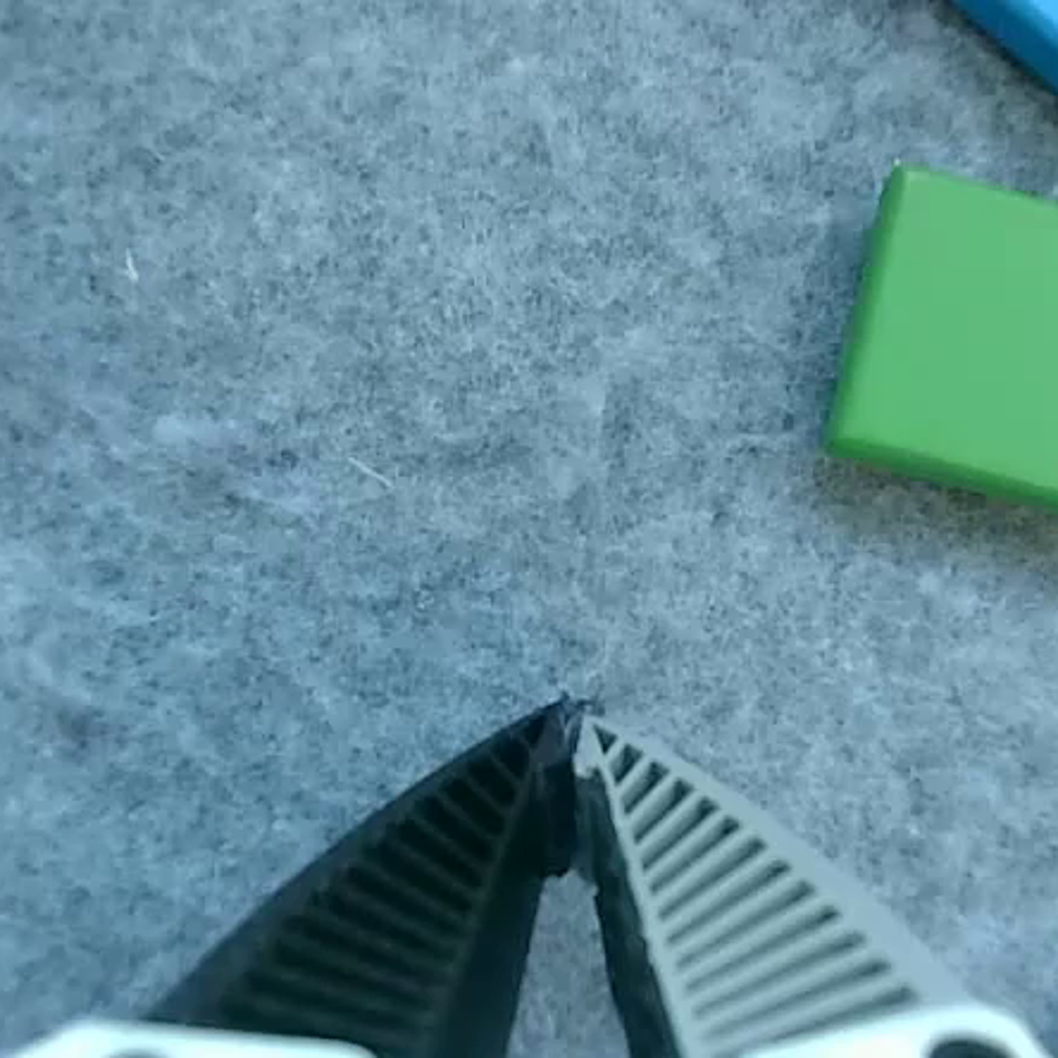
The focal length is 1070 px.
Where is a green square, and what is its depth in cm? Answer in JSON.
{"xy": [1004, 337], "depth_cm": 12.6}
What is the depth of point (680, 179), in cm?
13.7
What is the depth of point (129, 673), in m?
0.133
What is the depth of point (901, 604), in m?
0.133
